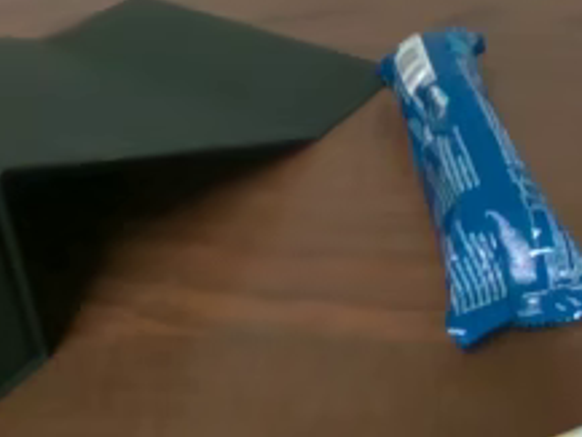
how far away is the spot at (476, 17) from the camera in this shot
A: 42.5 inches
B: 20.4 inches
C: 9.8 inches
B

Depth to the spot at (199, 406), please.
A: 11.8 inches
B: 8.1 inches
A

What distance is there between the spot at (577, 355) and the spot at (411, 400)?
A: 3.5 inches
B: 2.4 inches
B

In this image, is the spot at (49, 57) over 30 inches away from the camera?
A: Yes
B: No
B

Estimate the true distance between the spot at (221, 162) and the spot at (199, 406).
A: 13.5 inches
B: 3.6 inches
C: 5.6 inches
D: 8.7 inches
C

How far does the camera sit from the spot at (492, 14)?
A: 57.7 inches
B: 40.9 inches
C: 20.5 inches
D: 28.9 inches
C

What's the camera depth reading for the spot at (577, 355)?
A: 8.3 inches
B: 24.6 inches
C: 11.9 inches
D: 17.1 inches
C

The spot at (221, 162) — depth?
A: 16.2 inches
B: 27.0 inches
A

